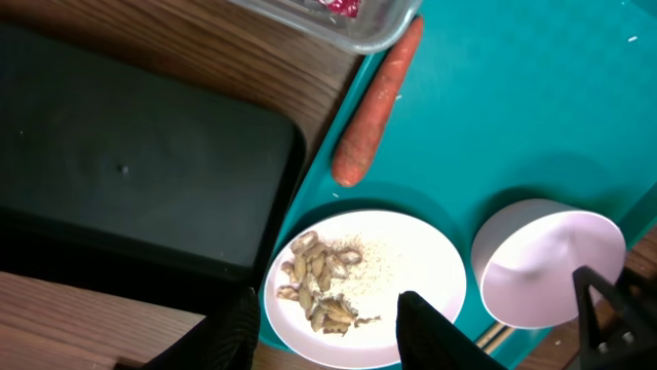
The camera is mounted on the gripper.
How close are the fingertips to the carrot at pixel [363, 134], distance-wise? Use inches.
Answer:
Approx. 6.5 in.
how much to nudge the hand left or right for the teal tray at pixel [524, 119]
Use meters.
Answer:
0.156 m right.
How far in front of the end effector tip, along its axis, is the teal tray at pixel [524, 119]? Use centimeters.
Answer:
Approx. 19.2 cm.
